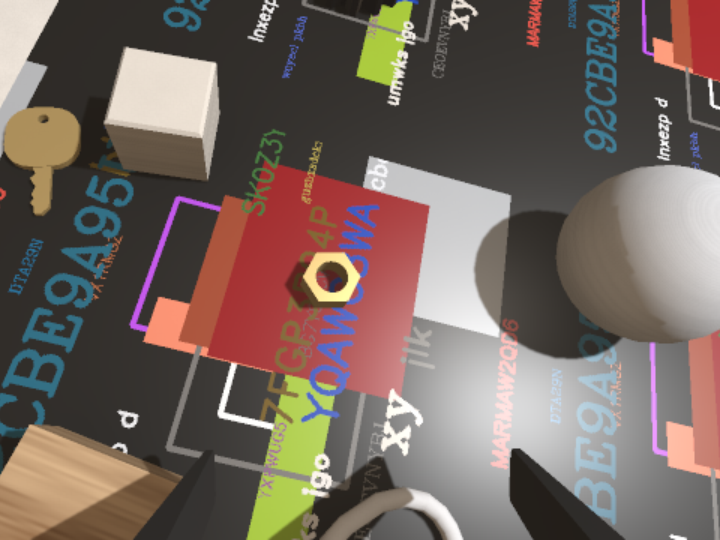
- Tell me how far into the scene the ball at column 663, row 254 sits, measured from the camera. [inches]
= 6
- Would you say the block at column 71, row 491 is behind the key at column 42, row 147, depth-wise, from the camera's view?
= No.
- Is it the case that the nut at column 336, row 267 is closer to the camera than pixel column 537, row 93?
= Yes.
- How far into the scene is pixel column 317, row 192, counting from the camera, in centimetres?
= 21
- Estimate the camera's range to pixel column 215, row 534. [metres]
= 0.16
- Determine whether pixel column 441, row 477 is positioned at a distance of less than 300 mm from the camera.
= Yes.
